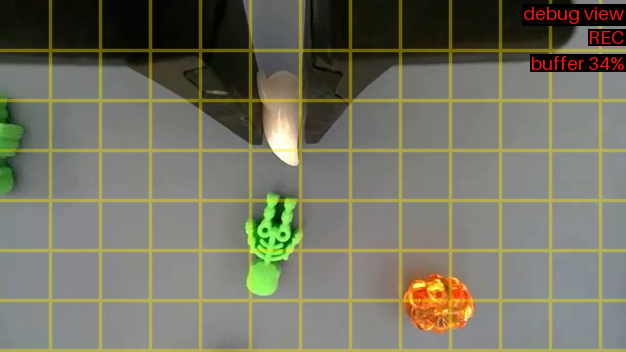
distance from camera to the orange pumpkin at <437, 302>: 11 cm.
